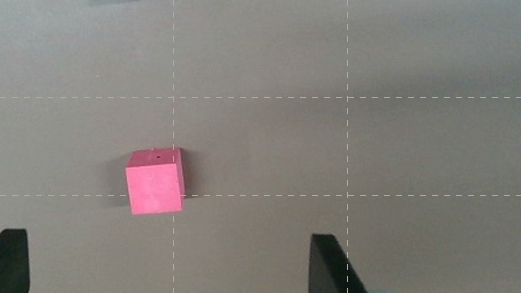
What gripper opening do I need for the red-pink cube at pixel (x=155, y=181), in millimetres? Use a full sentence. The real-world width of the red-pink cube at pixel (x=155, y=181) is close to 66 millimeters.
